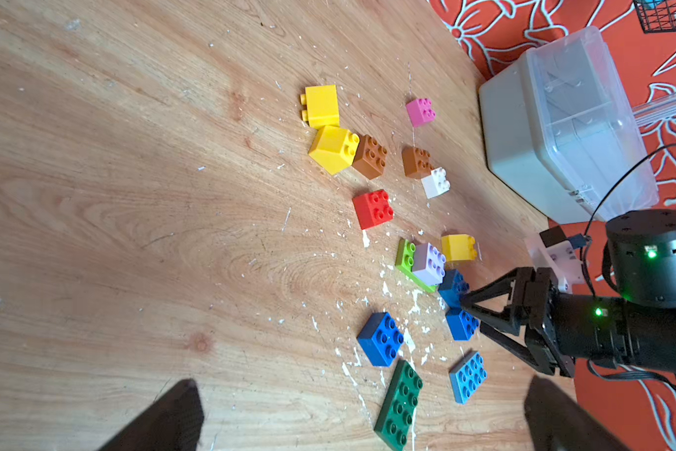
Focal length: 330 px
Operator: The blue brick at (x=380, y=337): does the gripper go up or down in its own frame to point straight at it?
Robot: It's down.
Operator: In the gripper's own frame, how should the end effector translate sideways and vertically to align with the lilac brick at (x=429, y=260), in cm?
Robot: You'd move 7.6cm right and 12.3cm down.
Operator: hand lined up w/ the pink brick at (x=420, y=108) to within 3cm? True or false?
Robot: False.
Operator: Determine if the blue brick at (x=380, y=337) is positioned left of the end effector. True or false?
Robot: False.
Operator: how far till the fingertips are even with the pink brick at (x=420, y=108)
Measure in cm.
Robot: Approximately 39.8cm.
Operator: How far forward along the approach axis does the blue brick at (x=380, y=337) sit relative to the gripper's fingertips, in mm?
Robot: 147mm ahead.
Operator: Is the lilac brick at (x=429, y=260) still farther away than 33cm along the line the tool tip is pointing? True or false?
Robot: False.
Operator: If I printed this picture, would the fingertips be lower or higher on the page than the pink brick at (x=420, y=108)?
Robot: The fingertips are lower in the picture.
